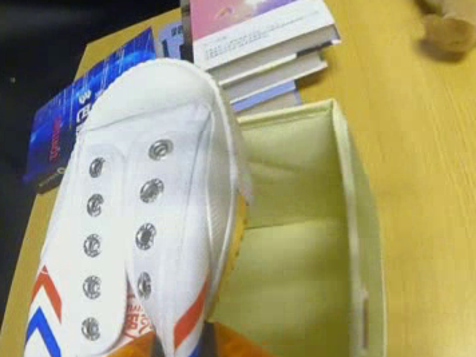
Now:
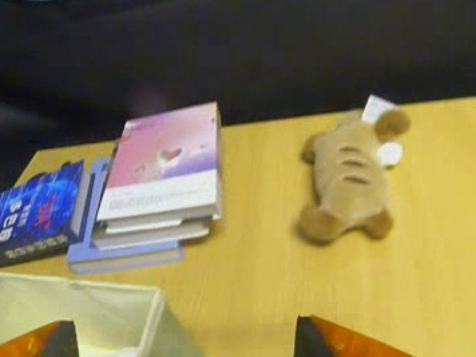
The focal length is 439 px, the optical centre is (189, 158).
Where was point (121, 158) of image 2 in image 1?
[197, 10]
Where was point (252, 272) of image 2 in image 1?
[387, 103]
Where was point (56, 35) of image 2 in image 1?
out of view
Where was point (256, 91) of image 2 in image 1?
out of view
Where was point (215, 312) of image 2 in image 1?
[367, 155]
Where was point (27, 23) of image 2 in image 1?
out of view
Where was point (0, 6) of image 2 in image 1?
out of view
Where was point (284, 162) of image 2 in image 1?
out of view
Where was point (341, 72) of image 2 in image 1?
out of view
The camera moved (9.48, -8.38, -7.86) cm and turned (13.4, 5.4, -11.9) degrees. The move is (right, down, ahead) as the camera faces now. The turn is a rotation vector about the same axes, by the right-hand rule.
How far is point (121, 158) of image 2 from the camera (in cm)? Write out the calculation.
Same point in image 1: (197, 10)
Lens distortion: too large to triangulate
Estimated depth: about 65.9 cm
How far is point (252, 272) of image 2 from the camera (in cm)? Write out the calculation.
Same point in image 1: (387, 103)
Lens distortion: too large to triangulate
Estimated depth: about 53.3 cm
